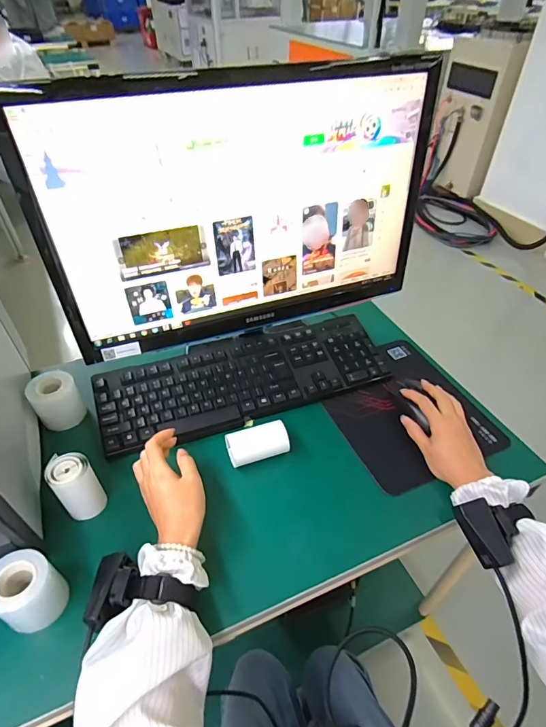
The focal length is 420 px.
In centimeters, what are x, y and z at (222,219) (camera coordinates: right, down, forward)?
(-6.4, -17.8, 55.4)

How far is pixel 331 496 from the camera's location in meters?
0.52

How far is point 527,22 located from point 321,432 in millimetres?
2551

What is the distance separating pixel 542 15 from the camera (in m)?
1.95

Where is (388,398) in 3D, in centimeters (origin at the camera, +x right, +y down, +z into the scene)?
(17.4, 5.5, 63.1)

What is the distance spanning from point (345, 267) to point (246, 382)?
231 millimetres

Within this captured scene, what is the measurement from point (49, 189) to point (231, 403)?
33.0cm

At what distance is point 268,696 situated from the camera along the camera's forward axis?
58.1 centimetres

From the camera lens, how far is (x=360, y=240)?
646 mm

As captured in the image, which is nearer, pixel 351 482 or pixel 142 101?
pixel 142 101

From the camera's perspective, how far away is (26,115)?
0.43 meters

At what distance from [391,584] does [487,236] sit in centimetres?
204.2

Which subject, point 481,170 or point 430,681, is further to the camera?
point 481,170

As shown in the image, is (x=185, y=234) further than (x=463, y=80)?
No

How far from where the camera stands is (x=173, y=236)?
0.54 m

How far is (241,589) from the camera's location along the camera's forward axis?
438mm

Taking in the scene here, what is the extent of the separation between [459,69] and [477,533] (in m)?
2.70

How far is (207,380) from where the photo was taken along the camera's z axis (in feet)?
2.08

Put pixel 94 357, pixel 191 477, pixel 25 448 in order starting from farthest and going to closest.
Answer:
pixel 94 357, pixel 25 448, pixel 191 477

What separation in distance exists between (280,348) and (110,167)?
0.33 m

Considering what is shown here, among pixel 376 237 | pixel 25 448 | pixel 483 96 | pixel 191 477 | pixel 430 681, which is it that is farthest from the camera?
pixel 483 96

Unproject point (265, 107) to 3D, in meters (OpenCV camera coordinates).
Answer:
(-0.008, -0.285, 0.508)

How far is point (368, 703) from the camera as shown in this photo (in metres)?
0.57
